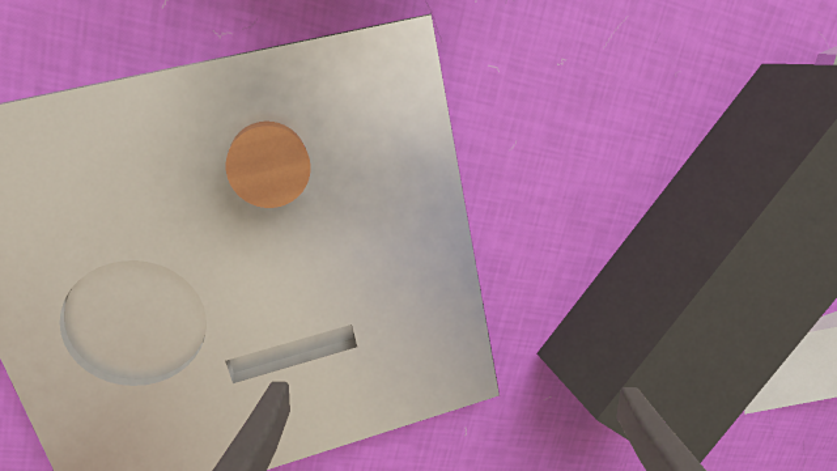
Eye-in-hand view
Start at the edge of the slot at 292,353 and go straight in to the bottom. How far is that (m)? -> 0.009 meters
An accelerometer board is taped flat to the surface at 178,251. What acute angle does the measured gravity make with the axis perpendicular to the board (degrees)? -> 0°
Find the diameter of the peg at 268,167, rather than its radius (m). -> 0.028 meters
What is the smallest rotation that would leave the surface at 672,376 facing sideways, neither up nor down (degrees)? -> 90°
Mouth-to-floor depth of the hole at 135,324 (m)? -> 0.005 meters
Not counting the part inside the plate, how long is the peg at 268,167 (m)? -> 0.016 meters
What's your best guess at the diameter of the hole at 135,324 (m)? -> 0.051 meters
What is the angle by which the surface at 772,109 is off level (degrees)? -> 90°
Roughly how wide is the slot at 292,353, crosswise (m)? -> 0.011 meters
